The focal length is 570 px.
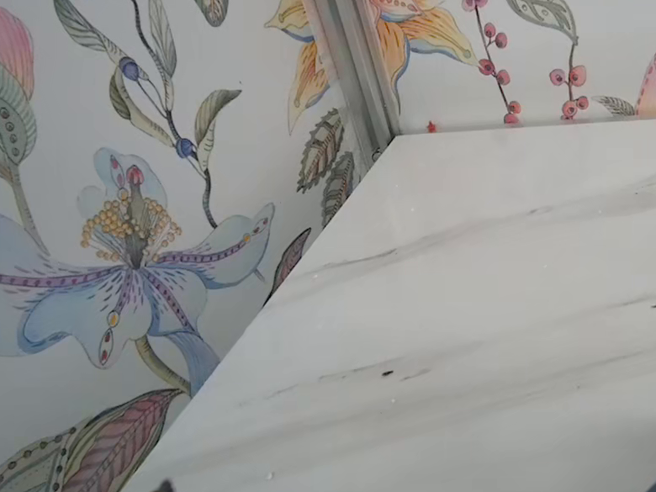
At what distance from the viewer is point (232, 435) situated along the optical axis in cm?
30.9

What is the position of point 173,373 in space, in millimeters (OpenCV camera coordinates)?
(-93, 76, 411)

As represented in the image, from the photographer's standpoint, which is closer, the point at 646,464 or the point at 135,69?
the point at 646,464

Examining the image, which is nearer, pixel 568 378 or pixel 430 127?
pixel 568 378

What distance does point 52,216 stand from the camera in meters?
0.345

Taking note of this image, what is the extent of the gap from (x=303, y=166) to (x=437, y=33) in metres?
0.169

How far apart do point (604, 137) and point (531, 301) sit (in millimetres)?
183

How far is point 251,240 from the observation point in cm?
46.3

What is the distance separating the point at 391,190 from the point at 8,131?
241 millimetres

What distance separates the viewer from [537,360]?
26.7cm

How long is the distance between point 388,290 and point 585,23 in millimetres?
280

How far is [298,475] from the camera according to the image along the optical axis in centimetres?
27.2

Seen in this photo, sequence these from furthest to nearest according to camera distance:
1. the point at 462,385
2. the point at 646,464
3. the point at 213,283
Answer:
the point at 213,283
the point at 462,385
the point at 646,464

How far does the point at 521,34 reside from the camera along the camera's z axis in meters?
0.468

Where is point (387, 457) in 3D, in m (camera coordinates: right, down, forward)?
(0.029, 0.087, 0.260)

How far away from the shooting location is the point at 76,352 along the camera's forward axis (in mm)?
359

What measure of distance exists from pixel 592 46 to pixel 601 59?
0.013m

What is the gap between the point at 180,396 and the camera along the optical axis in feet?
1.365

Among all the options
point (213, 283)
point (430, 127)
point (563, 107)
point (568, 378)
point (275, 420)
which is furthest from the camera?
point (430, 127)

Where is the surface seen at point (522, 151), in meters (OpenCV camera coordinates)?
(0.156, -0.070, 0.429)

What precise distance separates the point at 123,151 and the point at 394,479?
0.796ft

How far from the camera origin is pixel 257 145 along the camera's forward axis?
1.528ft

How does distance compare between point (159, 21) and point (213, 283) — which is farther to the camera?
point (213, 283)
